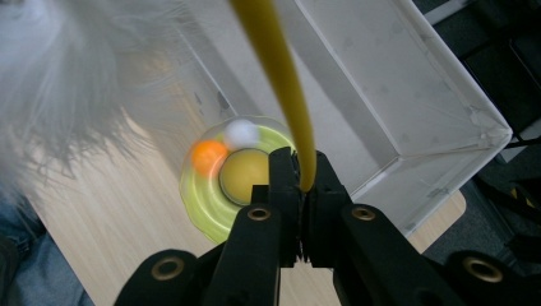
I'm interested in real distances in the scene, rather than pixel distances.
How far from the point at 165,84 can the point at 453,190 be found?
0.430m

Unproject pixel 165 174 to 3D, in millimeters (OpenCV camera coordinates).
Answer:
(-162, 33, 429)

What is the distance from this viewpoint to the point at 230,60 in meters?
0.480

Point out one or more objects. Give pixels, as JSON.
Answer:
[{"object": "white ball", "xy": [240, 133]}, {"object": "orange ball", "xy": [209, 156]}]

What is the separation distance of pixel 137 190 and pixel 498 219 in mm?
1523

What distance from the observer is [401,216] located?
0.318 m

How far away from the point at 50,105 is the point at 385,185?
1.757 ft

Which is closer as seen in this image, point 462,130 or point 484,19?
point 462,130

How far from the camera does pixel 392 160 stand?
1.658 ft

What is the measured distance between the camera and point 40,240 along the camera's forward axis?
43.7 centimetres

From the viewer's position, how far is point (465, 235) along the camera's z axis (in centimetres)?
121.2

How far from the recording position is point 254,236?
0.065 meters

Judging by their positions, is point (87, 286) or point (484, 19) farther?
point (484, 19)

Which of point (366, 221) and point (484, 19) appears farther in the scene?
point (484, 19)

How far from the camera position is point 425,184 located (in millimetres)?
357

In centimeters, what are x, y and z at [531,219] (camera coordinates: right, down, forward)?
(109.6, 28.2, 115.7)

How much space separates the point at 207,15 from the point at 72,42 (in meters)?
0.216

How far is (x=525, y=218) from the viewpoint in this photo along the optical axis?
1.273 meters
